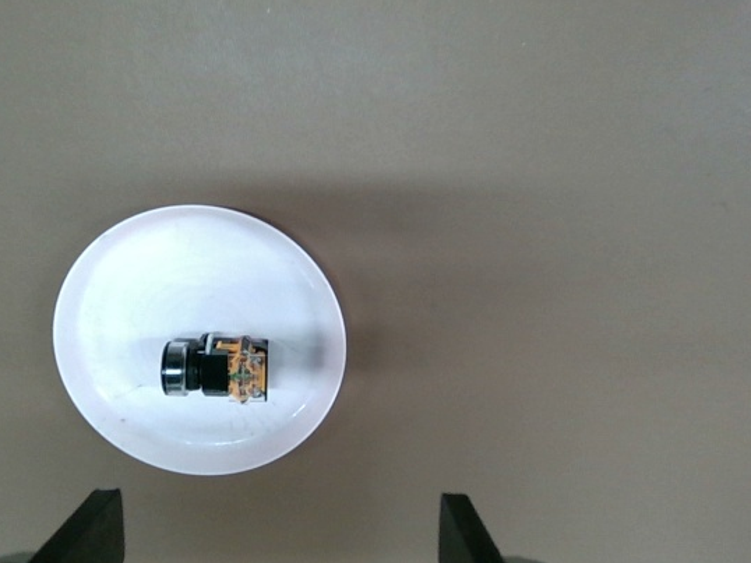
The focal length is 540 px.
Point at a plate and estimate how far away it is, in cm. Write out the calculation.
Pixel: (183, 271)
Edges: (53, 340), (345, 340)
Apparent size = 345 - 53 = 292 px
True size ≈ 18.4 cm
Depth = focal length · true size / apparent size = 540 · 18.4 / 292 = 34.0 cm
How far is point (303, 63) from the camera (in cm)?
30.8
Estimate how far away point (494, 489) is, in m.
0.401
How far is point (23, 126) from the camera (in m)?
0.315
